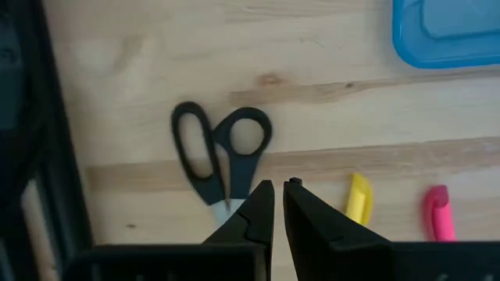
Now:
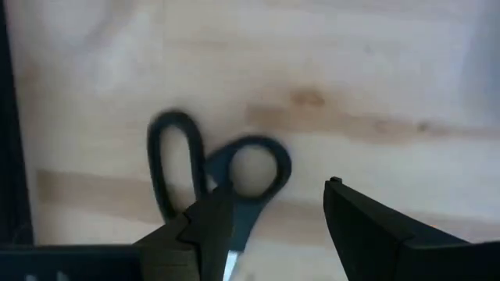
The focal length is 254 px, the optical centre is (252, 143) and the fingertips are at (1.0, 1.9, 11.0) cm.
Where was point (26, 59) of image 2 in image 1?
[72, 87]
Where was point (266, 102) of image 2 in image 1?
[242, 86]
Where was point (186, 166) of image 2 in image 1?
[199, 141]
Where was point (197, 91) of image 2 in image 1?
[196, 86]
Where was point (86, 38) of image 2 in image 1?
[110, 66]
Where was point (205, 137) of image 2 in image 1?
[208, 116]
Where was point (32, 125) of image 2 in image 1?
[79, 134]
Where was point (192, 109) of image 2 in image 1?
[195, 99]
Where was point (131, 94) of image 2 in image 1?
[150, 97]
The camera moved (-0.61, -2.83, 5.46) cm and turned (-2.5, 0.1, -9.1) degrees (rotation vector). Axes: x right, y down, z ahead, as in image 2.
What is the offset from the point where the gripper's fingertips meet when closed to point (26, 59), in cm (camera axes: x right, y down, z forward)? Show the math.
Same point in image 1: (72, 87)
Lens distortion: small
Without the rotation = (72, 87) rotated by (2.5, -0.1, 9.1) degrees = (81, 47)
Parallax in x = 81 - 26 = 55 px
Pixels from centre = 81 - 252 = -171 px
Depth = (focal length * move right - pixels from centre * move ahead) / parallax = (254 * (-0.61) - (-171) * 5.46) / 55 = (-154.94 - (-933.66)) / 55 = 778.72 / 55 = 14.2 cm
Right of the camera ≈ -12.8 cm
Down from the camera ≈ -4.7 cm
Offset = (right, down, depth) - fingertips = (-12.8, -4.7, 14.2) - (1.0, 1.9, 11.0) = (-13.8, -6.6, 3.2) cm
Between the fingers? no
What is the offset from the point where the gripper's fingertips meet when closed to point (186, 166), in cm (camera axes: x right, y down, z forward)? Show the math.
Same point in image 1: (199, 141)
Lens distortion: small
Without the rotation = (199, 141) rotated by (2.5, -0.1, 9.1) degrees = (200, 122)
Parallax in y = 122 - 166 = -44 px
Pixels from centre = 122 - 143 = -21 px
Depth = (focal length * move down - pixels from centre * move ahead) / parallax = (254 * (-2.83) - (-21) * 5.46) / (-44) = (-718.82 - (-114.66)) / (-44) = -604.16 / (-44) = 13.7 cm
Right of the camera = (x - centre x) * depth / focal length = (186 - 252) * 13.7 / 254 = -3.6 cm
Down from the camera = (y - centre y) * depth / focal length = (166 - 143) * 13.7 / 254 = 1.2 cm
Offset = (right, down, depth) - fingertips = (-3.6, 1.2, 13.7) - (1.0, 1.9, 11.0) = (-4.6, -0.7, 2.7) cm
Between the fingers? no
